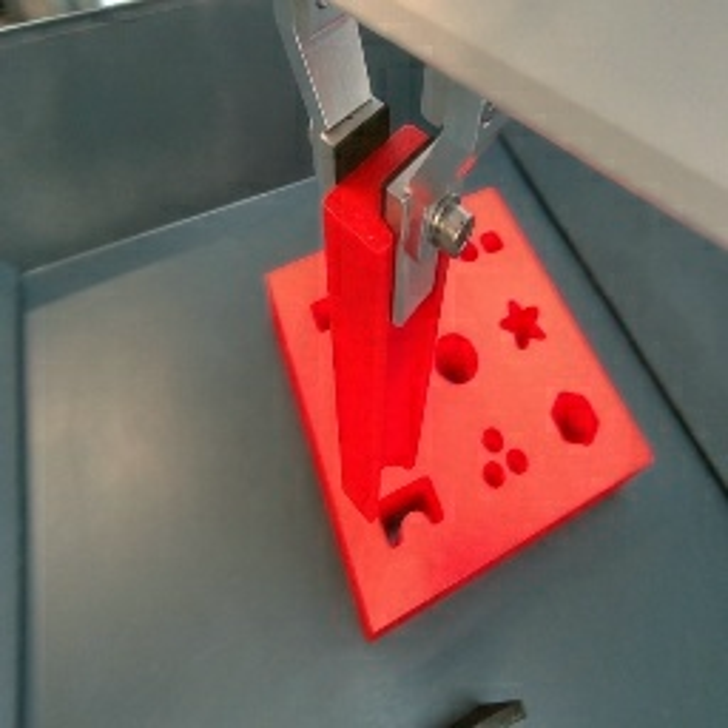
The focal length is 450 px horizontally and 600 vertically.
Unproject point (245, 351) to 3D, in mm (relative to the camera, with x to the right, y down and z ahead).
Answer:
(-100, -9, 402)

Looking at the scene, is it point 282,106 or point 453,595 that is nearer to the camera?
point 453,595

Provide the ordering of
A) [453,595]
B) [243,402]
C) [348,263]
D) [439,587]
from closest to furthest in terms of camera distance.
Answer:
1. [348,263]
2. [439,587]
3. [453,595]
4. [243,402]

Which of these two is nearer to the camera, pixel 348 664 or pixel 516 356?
pixel 348 664

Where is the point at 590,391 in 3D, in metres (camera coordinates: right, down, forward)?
(0.182, 0.016, 0.343)

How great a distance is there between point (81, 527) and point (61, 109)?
0.861ft

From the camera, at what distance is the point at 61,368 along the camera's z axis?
0.39 metres

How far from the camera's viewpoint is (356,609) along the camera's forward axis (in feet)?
1.05

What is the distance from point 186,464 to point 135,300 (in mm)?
143

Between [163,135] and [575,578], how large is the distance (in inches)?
17.95

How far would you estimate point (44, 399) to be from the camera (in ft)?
1.23

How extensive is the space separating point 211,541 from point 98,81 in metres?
0.30

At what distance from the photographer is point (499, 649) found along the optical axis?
31.4 centimetres

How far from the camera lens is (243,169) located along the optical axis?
458mm

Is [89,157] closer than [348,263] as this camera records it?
No

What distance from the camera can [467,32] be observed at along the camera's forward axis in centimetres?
7.6

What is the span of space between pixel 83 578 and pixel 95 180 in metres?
0.27

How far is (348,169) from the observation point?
129 millimetres

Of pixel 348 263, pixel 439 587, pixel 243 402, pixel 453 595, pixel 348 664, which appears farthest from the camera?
pixel 243 402

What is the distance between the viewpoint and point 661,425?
38.9 cm

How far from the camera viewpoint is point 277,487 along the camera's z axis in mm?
354

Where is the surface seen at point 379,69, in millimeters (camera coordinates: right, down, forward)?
(25, -230, 459)

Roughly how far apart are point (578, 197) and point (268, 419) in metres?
0.35
